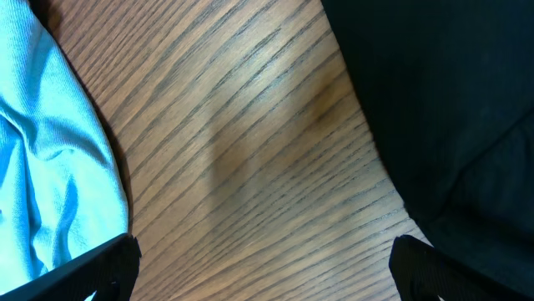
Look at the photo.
Query: how far sideways is the pale blue cloth near x=63, y=205 from the tool tip
Give it in centimeters. No need to be exact. Number only. Positive means right.
Result: -14
Query: camera view, up or down, to get the fingers pointed at the black fabric near x=438, y=53
Result: up
Query: How far to the left or right of where the gripper is pointing is the black fabric near x=438, y=53 in centimeters? No need to be exact. Number only. Use signs: + is right.
Result: +8
Query: Looking down the gripper's axis, how far ahead of the tips is the black fabric near x=438, y=53 in centimeters? No need to be exact. Number only.
Result: 6
